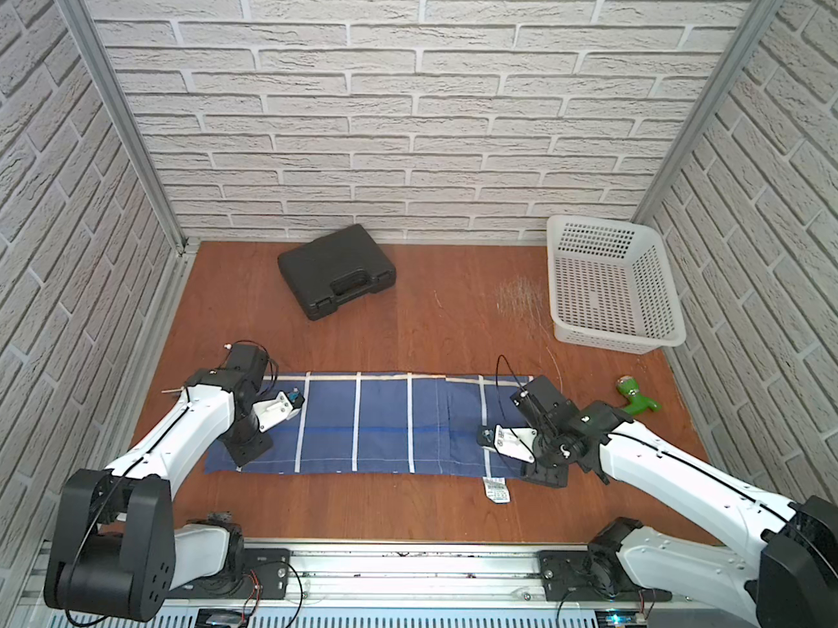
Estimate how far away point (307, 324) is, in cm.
107.5
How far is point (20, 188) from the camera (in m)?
0.712
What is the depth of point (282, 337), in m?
1.052
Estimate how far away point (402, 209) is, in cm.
119.2
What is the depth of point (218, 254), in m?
1.216
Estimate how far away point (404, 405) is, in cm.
93.2
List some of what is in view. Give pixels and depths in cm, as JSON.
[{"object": "black plastic tool case", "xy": [340, 266], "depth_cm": 111.5}]
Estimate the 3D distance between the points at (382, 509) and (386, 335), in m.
0.367
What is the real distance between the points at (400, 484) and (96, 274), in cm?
70.4
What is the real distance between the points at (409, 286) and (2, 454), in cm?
81.4
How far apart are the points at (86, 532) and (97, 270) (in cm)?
62.7
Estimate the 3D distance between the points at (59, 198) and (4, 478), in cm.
44.7
